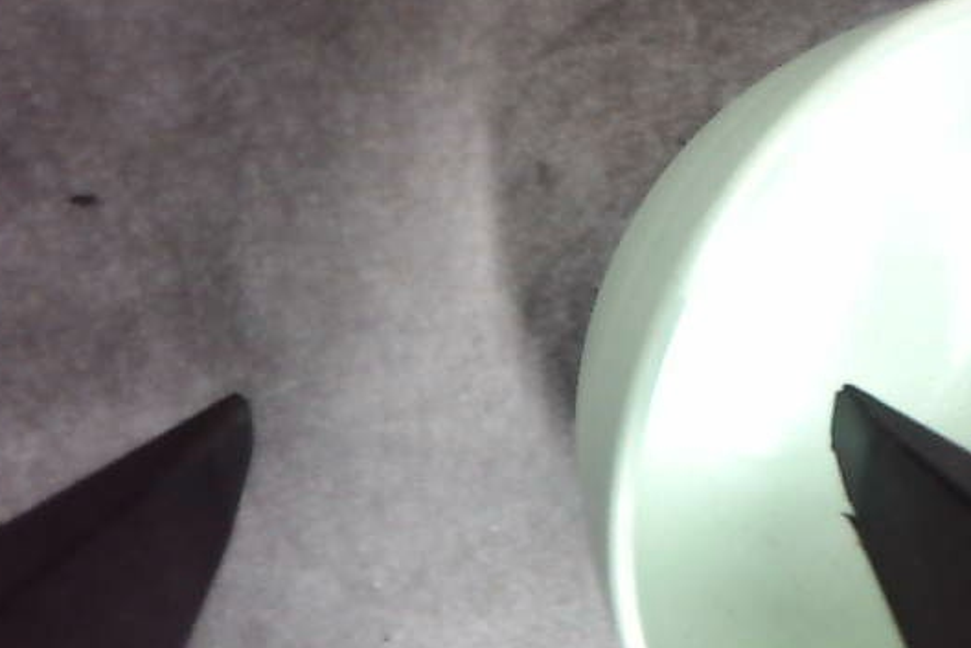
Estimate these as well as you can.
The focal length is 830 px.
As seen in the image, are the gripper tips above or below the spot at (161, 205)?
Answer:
Below.
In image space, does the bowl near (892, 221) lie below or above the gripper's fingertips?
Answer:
Above.
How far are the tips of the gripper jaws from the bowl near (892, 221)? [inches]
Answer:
3.6 in.
